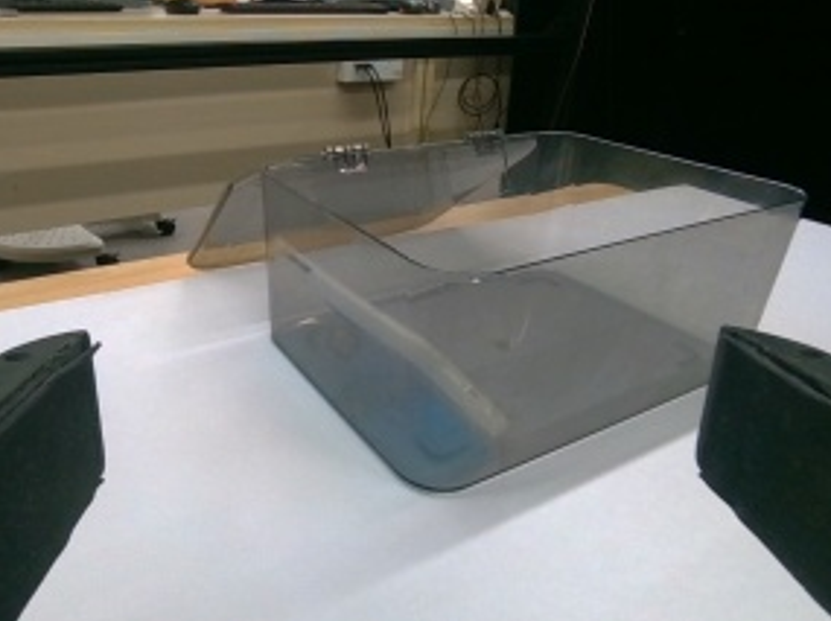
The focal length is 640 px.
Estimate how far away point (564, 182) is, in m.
0.43
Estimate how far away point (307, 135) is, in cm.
157.5
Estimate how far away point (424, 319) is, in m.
0.22
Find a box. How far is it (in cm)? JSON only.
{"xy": [514, 275], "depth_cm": 21.7}
